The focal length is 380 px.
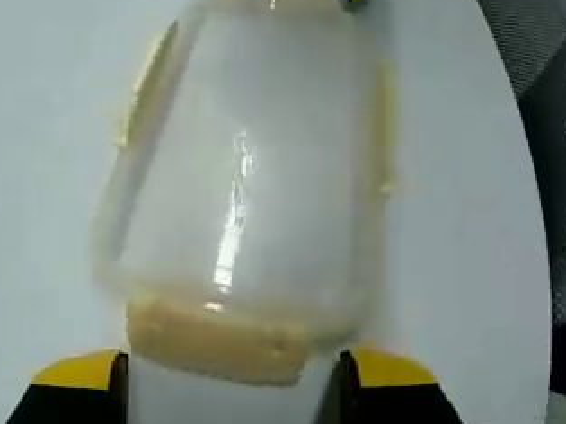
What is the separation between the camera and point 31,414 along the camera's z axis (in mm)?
61

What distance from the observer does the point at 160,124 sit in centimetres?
16.3

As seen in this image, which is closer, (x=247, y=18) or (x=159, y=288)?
(x=159, y=288)

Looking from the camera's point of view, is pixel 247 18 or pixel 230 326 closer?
pixel 230 326

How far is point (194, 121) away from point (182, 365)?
0.344 feet

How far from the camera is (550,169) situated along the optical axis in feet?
0.644

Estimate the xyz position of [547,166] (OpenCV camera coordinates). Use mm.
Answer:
(170, -25, 200)

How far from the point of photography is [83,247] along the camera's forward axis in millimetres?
137

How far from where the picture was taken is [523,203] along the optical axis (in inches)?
6.84

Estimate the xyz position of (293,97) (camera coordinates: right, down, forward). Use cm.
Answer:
(0.6, -5.5, 17.9)

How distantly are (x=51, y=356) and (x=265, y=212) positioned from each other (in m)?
0.104

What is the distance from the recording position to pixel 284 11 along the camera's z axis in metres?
0.204

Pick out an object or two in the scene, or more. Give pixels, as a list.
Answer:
- clear plastic food container (248, 202)

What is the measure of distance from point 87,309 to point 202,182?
70 millimetres

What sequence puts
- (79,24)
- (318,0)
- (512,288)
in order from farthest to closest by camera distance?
1. (318,0)
2. (79,24)
3. (512,288)

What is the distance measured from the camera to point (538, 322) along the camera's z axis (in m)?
0.148

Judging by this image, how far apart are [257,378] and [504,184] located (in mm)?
152

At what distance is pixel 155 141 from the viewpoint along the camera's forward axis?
0.523 ft
